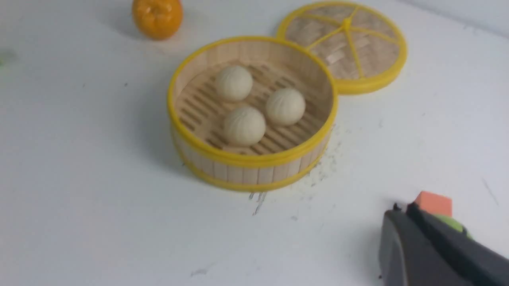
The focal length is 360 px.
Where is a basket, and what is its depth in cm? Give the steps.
Pixel: (262, 167)
Edges: (169, 114), (335, 114)
Size in the image = 335 - 169 = 166 px
Real size ≈ 20.4 cm
Distance from the camera = focal length × real size / size in the image = 360 × 20.4 / 166 = 44.2 cm
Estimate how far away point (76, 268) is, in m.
0.393
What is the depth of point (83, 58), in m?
0.648
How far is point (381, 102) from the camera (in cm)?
55.3
